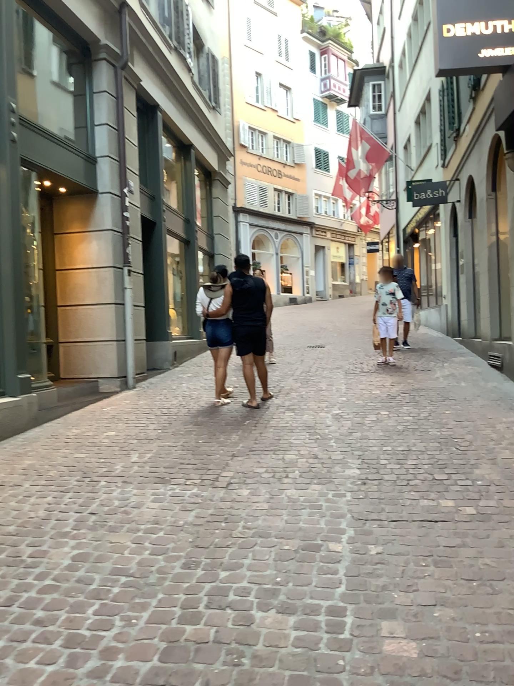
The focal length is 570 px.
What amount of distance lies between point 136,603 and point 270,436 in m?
2.58

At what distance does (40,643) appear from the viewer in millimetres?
2143

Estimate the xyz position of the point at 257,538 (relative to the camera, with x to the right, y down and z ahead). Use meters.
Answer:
(0.01, 1.04, 2.92)

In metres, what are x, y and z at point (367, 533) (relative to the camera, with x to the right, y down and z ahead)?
(0.57, 1.01, 2.92)

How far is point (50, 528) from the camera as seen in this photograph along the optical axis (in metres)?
3.17

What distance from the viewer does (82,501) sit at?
356cm

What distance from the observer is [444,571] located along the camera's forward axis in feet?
8.16

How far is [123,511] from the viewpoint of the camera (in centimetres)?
336

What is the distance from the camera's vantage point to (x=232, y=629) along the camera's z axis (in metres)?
2.15

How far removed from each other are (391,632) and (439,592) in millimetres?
351

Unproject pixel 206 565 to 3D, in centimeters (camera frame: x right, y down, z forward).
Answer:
(-23, 107, 266)

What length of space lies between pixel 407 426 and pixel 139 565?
2910 mm

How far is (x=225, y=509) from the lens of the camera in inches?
131

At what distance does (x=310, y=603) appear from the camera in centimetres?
230

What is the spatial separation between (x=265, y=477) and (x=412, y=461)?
1.05 m

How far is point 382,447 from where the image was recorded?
4387 millimetres
